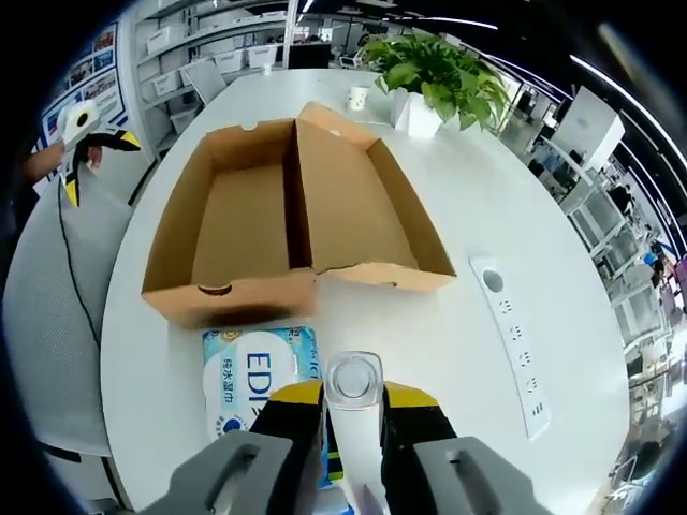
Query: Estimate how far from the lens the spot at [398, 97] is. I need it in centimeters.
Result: around 42.4 centimetres
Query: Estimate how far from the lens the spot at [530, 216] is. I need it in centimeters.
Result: around 42.8 centimetres
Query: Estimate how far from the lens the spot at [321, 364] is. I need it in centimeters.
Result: around 21.2 centimetres
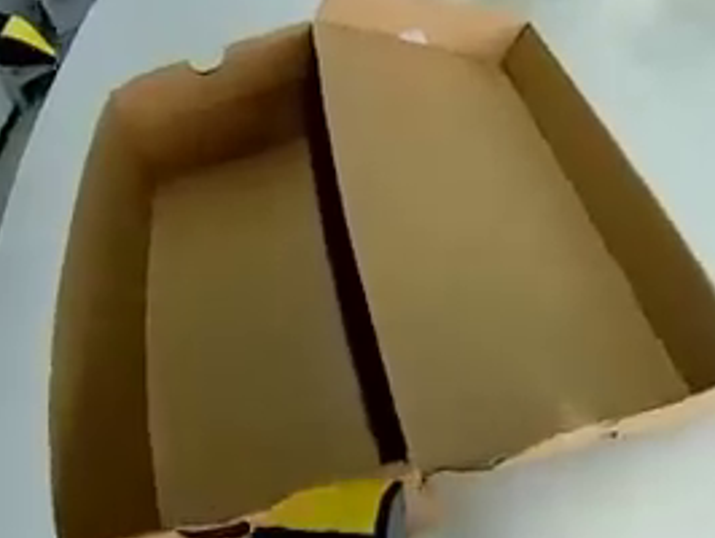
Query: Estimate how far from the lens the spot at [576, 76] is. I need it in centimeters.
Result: around 40.4 centimetres
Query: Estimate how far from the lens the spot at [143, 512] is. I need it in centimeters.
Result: around 26.1 centimetres
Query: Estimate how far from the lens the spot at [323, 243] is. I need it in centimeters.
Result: around 35.2 centimetres
